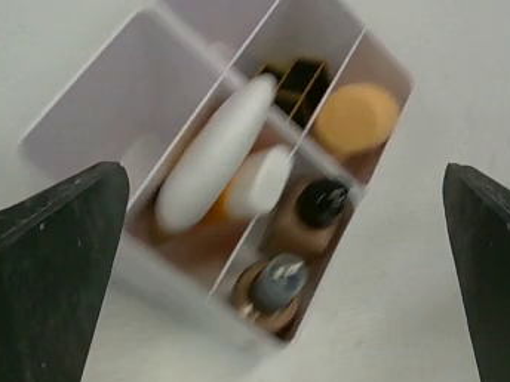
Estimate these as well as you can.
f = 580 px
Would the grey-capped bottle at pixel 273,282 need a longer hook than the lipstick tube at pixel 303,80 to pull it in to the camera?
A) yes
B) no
B
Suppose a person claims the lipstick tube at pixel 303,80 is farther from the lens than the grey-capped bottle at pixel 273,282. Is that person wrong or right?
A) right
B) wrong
A
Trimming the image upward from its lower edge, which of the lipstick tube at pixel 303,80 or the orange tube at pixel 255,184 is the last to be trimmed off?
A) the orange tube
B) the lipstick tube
B
